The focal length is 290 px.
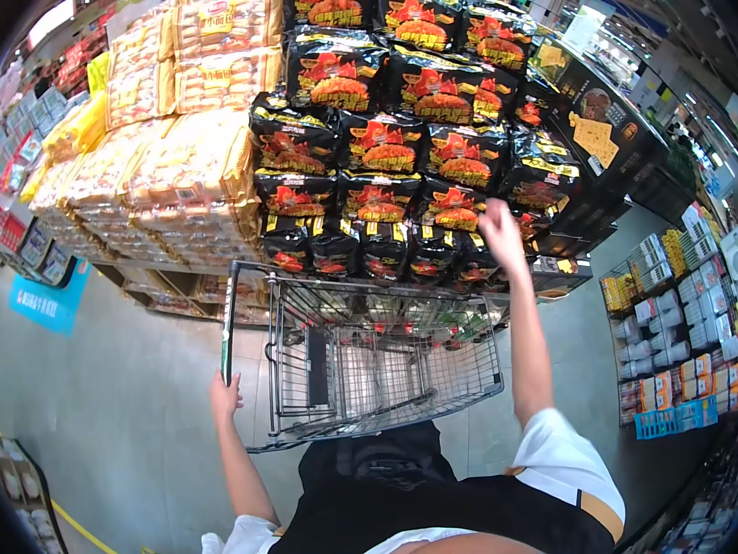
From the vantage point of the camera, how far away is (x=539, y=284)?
86.2 centimetres

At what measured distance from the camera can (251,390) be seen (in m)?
1.362

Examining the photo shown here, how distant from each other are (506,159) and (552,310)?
72.02 inches

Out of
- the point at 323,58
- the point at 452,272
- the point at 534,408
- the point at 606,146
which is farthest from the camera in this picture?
the point at 452,272

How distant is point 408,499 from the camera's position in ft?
0.888

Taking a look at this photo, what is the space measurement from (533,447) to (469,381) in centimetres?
76.5

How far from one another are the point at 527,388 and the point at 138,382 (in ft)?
6.057

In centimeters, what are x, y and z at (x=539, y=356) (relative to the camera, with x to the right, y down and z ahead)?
(27.7, 13.0, 39.1)

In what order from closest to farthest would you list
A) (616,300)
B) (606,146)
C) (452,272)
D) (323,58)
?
1. (323,58)
2. (606,146)
3. (452,272)
4. (616,300)

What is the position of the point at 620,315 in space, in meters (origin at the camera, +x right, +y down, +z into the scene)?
(2.184, 0.336, 1.728)

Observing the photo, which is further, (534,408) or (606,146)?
(606,146)

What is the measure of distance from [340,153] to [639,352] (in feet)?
8.701

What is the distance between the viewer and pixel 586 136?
1.690ft

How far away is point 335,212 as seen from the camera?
2.323ft

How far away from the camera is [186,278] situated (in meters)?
1.061

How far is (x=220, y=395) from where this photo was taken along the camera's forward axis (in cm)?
52.3

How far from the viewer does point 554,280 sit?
2.843 feet

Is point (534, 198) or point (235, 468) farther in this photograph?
point (534, 198)

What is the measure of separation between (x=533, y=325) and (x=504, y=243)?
0.160 metres

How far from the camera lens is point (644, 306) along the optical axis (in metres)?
1.469

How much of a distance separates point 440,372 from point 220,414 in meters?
0.929

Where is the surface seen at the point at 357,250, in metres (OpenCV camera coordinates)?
(-0.031, -0.070, 0.741)

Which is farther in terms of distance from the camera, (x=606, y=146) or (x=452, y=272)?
(x=452, y=272)
